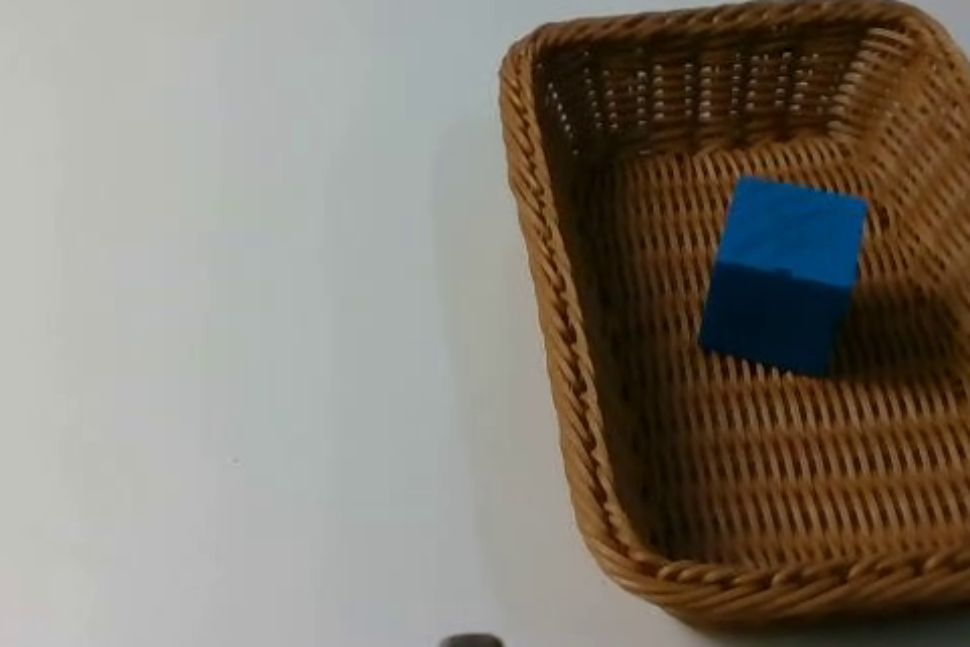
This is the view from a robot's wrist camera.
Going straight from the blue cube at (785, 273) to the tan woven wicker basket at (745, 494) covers 8.4 centimeters.
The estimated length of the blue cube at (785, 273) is 7.1 centimeters.
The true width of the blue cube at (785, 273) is 4.8 centimeters.
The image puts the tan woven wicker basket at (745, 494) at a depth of 46.3 centimeters.
